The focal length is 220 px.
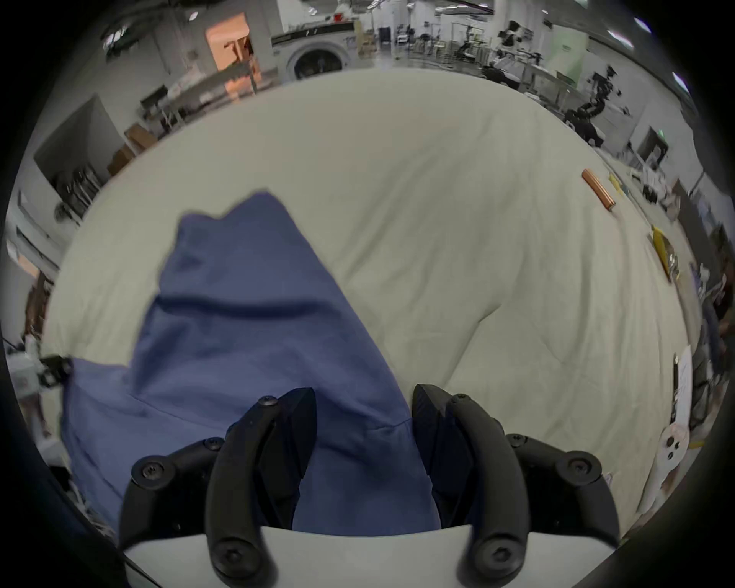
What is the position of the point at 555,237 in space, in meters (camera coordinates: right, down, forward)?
(0.170, -0.052, 0.145)

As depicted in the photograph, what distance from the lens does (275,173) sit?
18.4cm

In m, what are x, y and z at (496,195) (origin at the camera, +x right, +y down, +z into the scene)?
(0.115, -0.088, 0.159)

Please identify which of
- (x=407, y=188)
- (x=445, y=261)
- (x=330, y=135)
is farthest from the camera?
(x=330, y=135)

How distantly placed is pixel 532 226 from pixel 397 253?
12.5 cm

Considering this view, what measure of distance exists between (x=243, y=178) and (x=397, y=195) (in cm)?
17.4

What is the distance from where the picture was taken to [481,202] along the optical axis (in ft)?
0.511

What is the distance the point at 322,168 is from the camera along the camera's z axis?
0.597 feet

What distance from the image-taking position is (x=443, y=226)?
5.75 inches

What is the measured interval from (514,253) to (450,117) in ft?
0.778

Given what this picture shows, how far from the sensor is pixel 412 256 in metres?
0.142

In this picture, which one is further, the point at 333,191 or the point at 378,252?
the point at 333,191

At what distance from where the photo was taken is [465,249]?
13.9cm

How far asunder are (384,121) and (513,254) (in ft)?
0.727

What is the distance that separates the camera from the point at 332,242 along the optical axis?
0.151 meters

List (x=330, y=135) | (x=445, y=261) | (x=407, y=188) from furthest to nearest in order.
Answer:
1. (x=330, y=135)
2. (x=407, y=188)
3. (x=445, y=261)

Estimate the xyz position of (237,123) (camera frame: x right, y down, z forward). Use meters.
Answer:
(-0.217, -0.284, 0.242)

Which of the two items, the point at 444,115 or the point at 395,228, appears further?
the point at 444,115

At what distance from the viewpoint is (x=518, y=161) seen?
0.186m

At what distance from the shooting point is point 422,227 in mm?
147

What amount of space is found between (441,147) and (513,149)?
114 mm

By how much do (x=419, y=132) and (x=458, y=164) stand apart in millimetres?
75
